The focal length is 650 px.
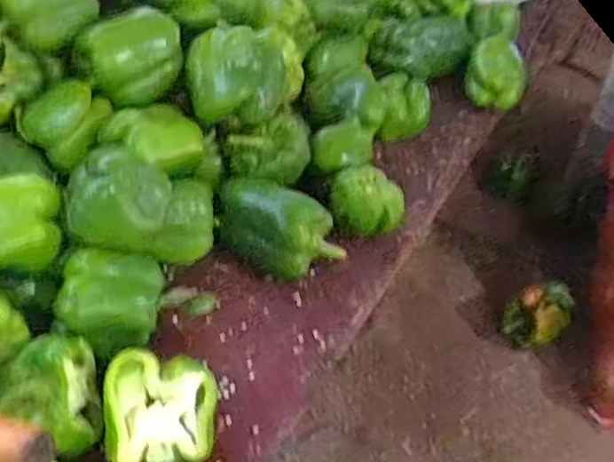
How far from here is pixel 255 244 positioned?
26.45 inches

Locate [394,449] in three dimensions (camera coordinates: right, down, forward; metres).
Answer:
(0.122, 0.304, 0.901)

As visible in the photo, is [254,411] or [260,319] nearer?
[254,411]

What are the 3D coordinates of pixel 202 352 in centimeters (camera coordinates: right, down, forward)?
(-9.9, 11.5, 61.5)

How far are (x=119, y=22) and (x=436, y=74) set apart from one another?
20.91 inches

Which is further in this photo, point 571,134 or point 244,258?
point 571,134

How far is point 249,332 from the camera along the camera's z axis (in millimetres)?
633

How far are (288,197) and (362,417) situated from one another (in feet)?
1.389

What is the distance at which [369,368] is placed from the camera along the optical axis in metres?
1.004

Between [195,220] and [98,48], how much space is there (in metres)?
0.200

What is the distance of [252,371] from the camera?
1.975 feet

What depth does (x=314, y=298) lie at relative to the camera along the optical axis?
67.1 centimetres

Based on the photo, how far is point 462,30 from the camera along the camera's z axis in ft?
3.522

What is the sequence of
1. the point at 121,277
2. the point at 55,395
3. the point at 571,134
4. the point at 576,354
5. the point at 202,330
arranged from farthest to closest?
the point at 571,134 > the point at 576,354 > the point at 202,330 > the point at 121,277 > the point at 55,395

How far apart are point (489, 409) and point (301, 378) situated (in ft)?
1.532

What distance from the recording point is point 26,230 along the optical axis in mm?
537

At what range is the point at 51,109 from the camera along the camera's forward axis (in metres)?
0.636

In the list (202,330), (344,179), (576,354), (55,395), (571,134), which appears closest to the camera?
(55,395)

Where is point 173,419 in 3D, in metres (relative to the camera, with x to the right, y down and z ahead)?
(-0.105, 0.149, 0.509)

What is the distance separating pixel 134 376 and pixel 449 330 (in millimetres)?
613

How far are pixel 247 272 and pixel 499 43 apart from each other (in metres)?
0.618

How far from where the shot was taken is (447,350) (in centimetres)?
100.5

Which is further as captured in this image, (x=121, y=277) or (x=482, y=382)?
(x=482, y=382)
